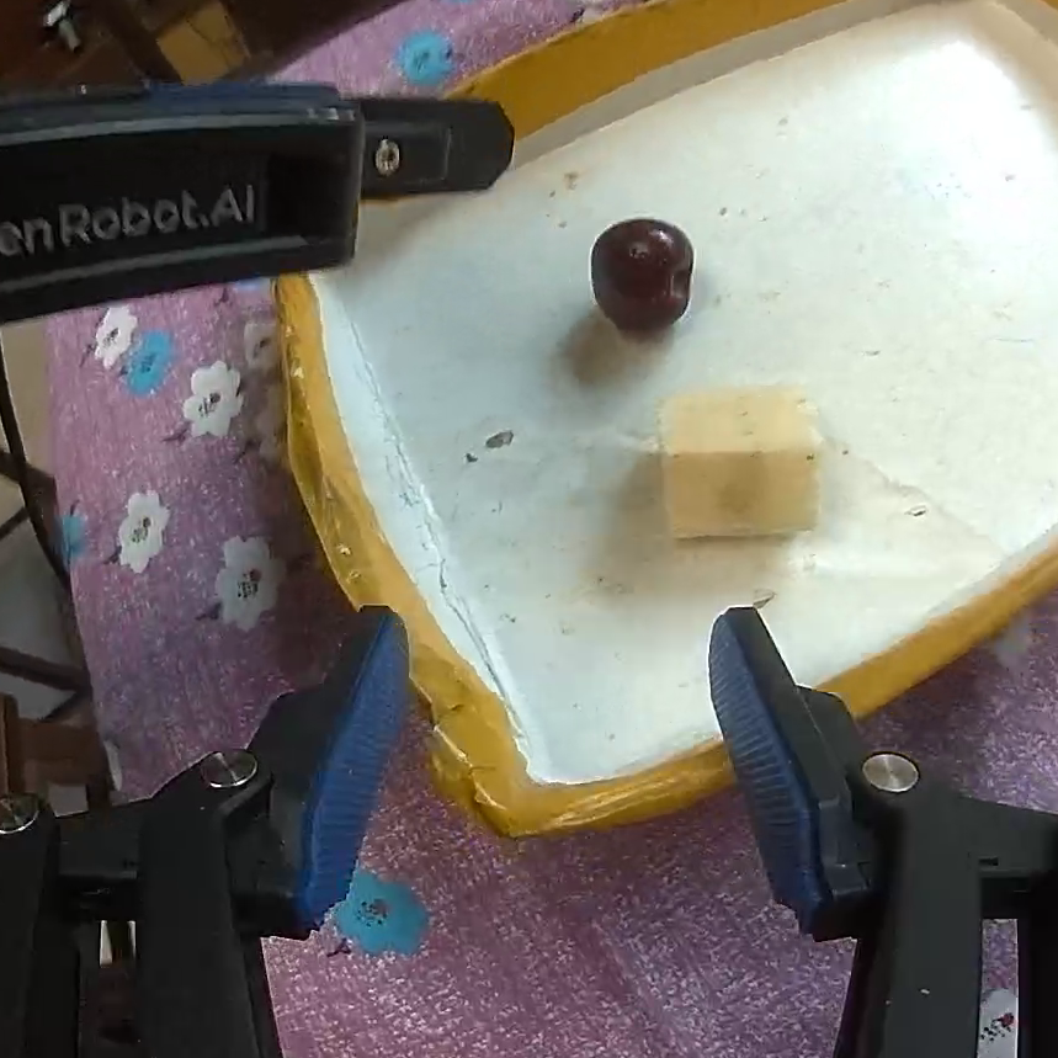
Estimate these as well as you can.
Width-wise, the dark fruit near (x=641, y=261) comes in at 2.5 centimeters.
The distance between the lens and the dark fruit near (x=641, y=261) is 18.4 centimeters.
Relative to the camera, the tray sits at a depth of 19.5 centimeters.
